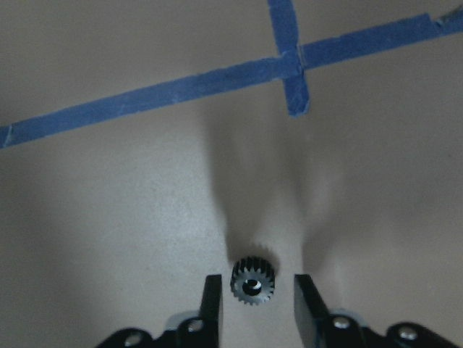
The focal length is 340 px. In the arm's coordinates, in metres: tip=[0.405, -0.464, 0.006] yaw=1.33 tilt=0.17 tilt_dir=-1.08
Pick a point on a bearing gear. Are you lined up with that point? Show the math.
Bearing gear: at (253, 275)
Where the gripper would land: (257, 294)
Error right in the image: about -0.002 m
Error up in the image: about 0.010 m
Image right, in the arm's axes = (cos(yaw), sin(yaw)) = (cos(1.33), sin(1.33)) = (0.238, 0.971)
Image up, in the arm's axes = (-sin(yaw), cos(yaw)) = (-0.971, 0.238)
Move = error right * image right + error up * image up = -0.002 * (0.238, 0.971) + 0.010 * (-0.971, 0.238) = (-0.010, 0.000) m
Goal = tip + move = (0.405, -0.464) + (-0.010, 0.000) = (0.395, -0.464) m
Length of the move = sqrt((-0.010)^2 + 0.000^2) = 0.010 m
Lined up (within 0.02 m)? 0.010 < 0.02, so yes
